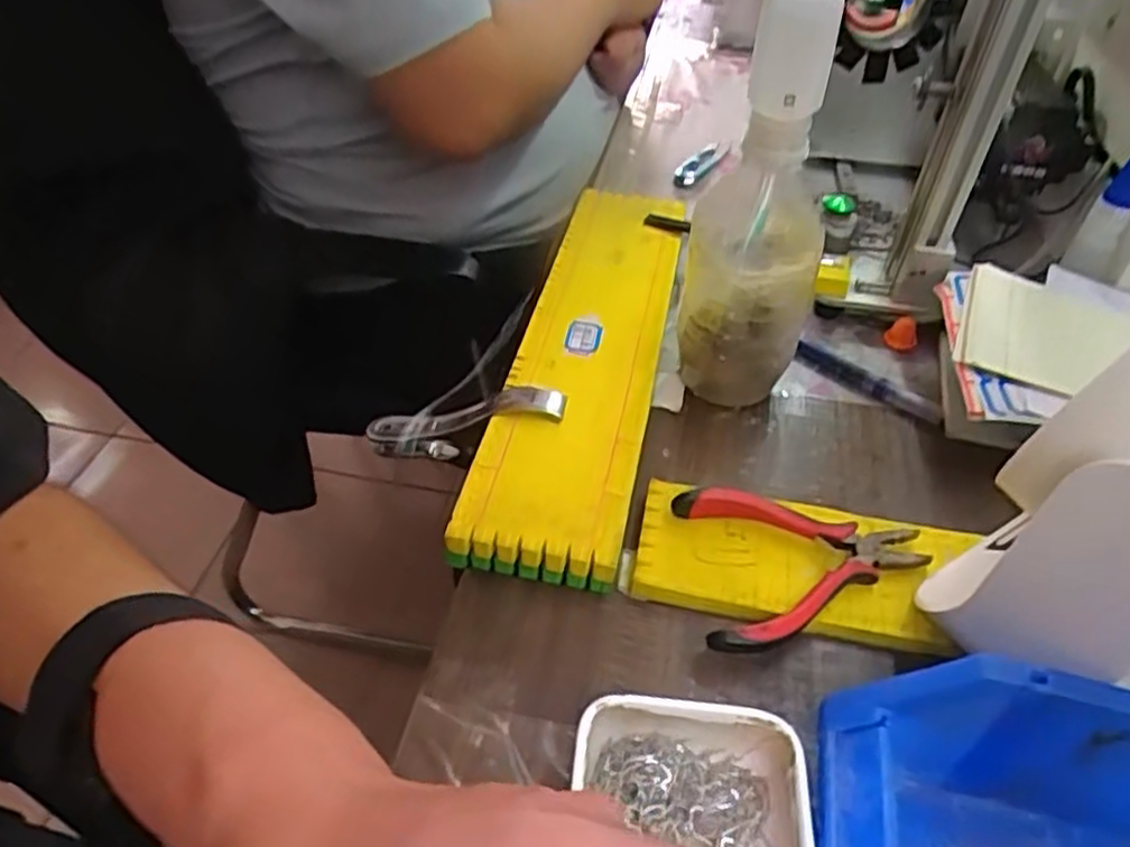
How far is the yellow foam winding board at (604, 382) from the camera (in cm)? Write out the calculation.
Edge pixels: (599, 190), (522, 577)
Real size across the line of sight ≈ 24.3 cm
Size in the image = √((599 - 522)² + (577 - 190)²) = 395 px
Focal length ≈ 790 px
Depth = focal length × real size / size in the image = 790 × 24.3 / 395 = 48.6 cm
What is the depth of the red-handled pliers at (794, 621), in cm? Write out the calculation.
Edge pixels: (672, 500), (930, 561)
Real size across the line of sight ≈ 12.2 cm
Size in the image = √((930 - 672)² + (561 - 500)²) = 265 px
Depth = focal length × real size / size in the image = 790 × 12.2 / 265 = 36.4 cm
